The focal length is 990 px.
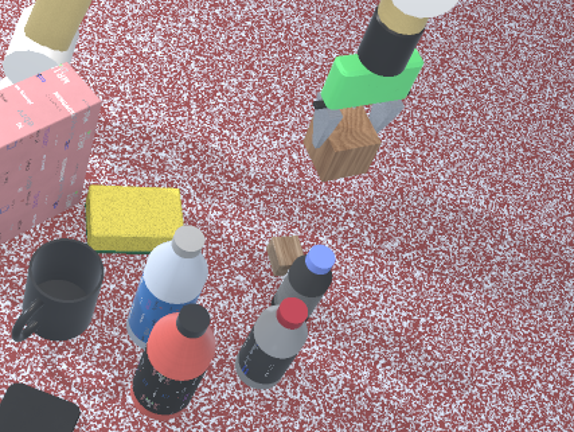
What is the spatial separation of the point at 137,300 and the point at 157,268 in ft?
0.237

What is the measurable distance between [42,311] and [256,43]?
545 millimetres

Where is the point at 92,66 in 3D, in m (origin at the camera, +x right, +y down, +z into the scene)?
(-0.252, -0.193, 1.273)

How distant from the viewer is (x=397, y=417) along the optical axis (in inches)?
44.08

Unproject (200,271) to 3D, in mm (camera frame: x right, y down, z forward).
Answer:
(-85, 54, 980)

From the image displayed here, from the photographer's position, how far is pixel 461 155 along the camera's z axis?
1.378 meters

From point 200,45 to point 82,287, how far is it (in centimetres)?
42.2

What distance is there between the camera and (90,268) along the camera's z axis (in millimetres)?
1048

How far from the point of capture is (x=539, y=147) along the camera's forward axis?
1.433 metres

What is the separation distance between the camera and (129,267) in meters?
1.127

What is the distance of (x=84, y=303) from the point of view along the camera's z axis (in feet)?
3.280

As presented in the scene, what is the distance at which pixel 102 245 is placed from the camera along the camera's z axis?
3.643 ft

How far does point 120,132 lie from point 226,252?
0.206 meters

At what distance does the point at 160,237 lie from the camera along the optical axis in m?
1.115
